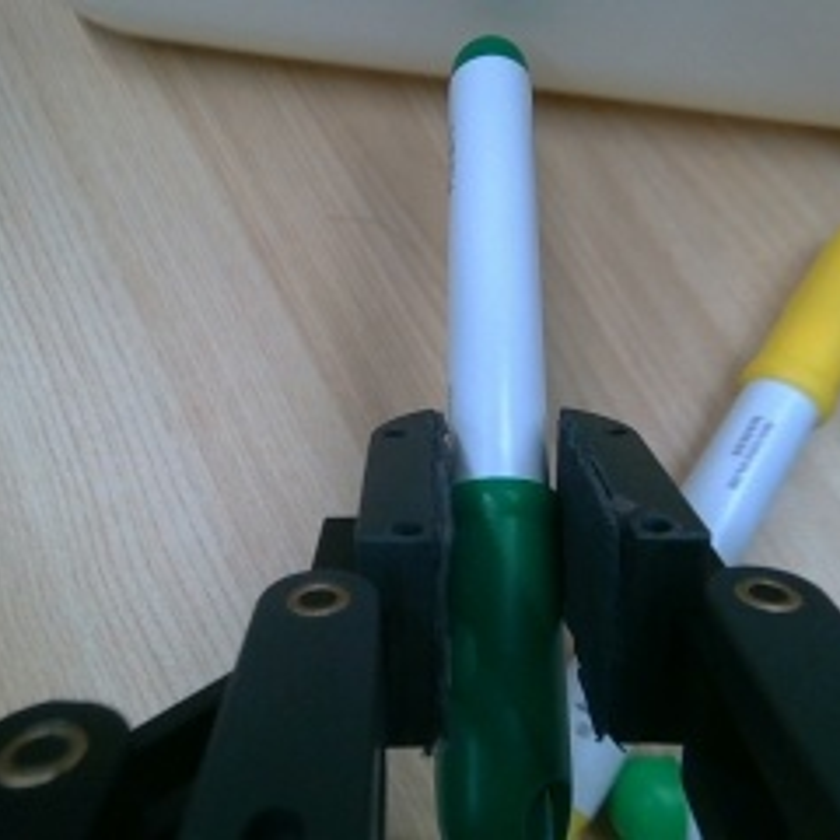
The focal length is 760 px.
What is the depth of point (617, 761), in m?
0.096
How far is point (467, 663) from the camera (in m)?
0.089
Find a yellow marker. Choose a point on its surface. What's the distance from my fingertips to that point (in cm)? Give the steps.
Where the fingertips would meet: at (496, 464), depth ≈ 11.2 cm
Yellow marker: at (803, 390), depth ≈ 13.5 cm
Ahead = object depth - fingertip depth = 13.5 - 11.2 = 2.3 cm
Right of the fingertips ≈ 5.7 cm
Down from the fingertips ≈ -1.2 cm
Straight-line distance = √(ahead² + right² + down²) = √(2.3² + 5.7² + (-1.2)²) = 6.3 cm
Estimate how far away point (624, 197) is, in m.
0.167
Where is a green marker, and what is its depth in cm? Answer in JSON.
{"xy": [495, 316], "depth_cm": 11.7}
